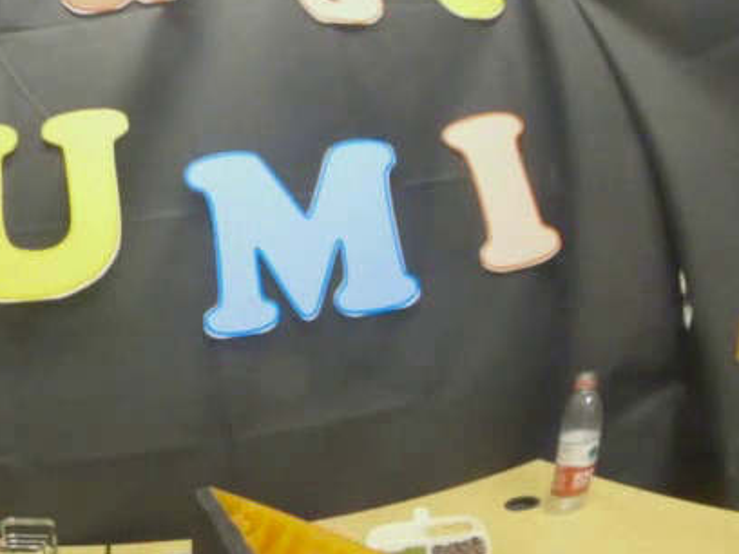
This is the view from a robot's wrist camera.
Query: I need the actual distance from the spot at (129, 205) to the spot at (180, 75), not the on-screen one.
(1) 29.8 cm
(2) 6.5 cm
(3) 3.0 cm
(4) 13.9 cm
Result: (1)
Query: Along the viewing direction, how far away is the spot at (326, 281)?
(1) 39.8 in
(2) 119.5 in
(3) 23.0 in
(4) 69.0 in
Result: (1)
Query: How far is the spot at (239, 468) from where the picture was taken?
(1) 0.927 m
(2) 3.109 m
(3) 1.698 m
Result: (1)
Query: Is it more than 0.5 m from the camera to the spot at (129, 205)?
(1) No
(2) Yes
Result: (2)
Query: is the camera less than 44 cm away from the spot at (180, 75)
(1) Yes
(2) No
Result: (2)
